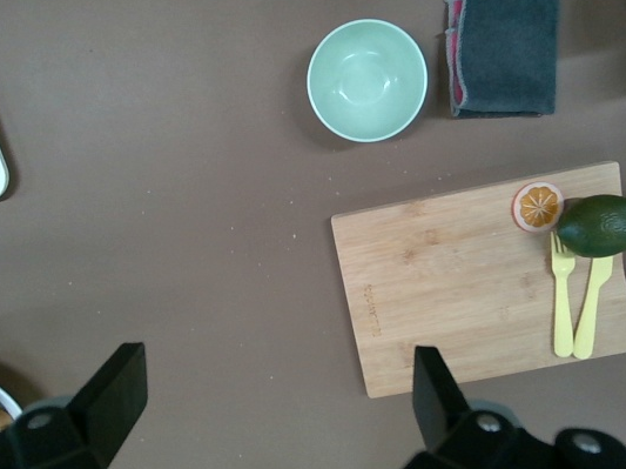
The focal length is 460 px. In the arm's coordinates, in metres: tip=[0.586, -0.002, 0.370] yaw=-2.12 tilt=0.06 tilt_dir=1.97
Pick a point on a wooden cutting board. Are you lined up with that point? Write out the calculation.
Wooden cutting board: pixel (443, 272)
Spot straight below the gripper: (312, 190)
Gap right in the picture ~ 0.151 m
Gap up in the picture ~ -0.096 m
Picture right, in the arm's axes = (cos(yaw), sin(yaw)) = (cos(-2.12), sin(-2.12)) = (-0.522, -0.853)
Picture up, in the arm's axes = (-sin(yaw), cos(yaw)) = (0.853, -0.522)
Move = gap right * picture right + gap up * picture up = 0.151 * (-0.522, -0.853) + (-0.096) * (0.853, -0.522) = (-0.161, -0.079) m
Goal = tip + move = (0.586, -0.002) + (-0.161, -0.079) = (0.425, -0.081) m
Distance to move = sqrt((-0.161)**2 + (-0.079)**2) = 0.179 m
Lined up (within 0.02 m)? 0.179 >= 0.02, so no
